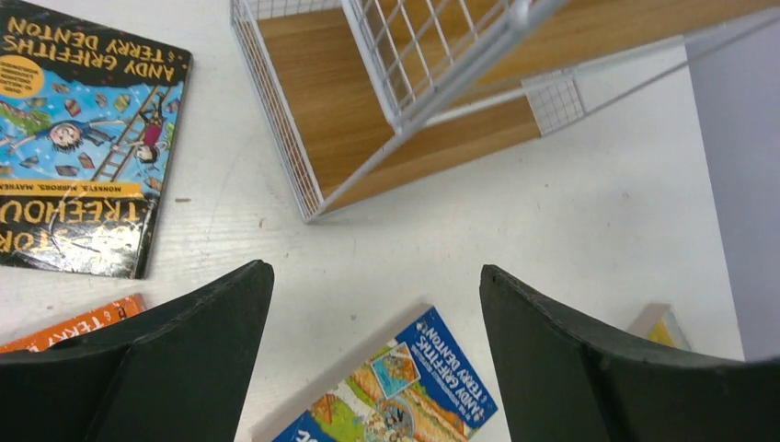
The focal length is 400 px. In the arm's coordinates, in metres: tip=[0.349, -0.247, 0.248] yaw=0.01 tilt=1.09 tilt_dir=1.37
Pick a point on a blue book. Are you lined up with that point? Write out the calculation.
Blue book: pixel (413, 396)
Going straight down, the gripper lands at: (289, 282)
Offset right in the picture ≈ 0.114 m
Offset up in the picture ≈ -0.103 m
Picture right, in the arm's axes = (cos(yaw), sin(yaw)) = (cos(0.01), sin(0.01)) = (1.000, 0.010)
Picture up, in the arm's axes = (-sin(yaw), cos(yaw)) = (-0.010, 1.000)
Move = offset right × picture right + offset up × picture up = 0.114 × (1.000, 0.010) + (-0.103) × (-0.010, 1.000) = (0.115, -0.102) m
New position = tip + move = (0.349, -0.247) + (0.115, -0.102) = (0.464, -0.349) m
Distance to move = √(0.115² + (-0.102)²) = 0.154 m
Lined up (within 0.02 m)? 0.154 ≥ 0.02, so no
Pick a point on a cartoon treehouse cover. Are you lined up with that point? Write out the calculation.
Cartoon treehouse cover: pixel (93, 80)
Going straight down, the gripper lands at: (289, 282)
Offset right in the picture ≈ -0.162 m
Offset up in the picture ≈ 0.155 m
Picture right, in the arm's axes = (cos(yaw), sin(yaw)) = (cos(0.01), sin(0.01)) = (1.000, 0.010)
Picture up, in the arm's axes = (-sin(yaw), cos(yaw)) = (-0.010, 1.000)
Move = offset right × picture right + offset up × picture up = -0.162 × (1.000, 0.010) + 0.155 × (-0.010, 1.000) = (-0.164, 0.153) m
New position = tip + move = (0.349, -0.247) + (-0.164, 0.153) = (0.185, -0.094) m
Distance to move = √((-0.164)² + 0.153²) = 0.224 m
Lined up (within 0.02 m)? 0.224 ≥ 0.02, so no
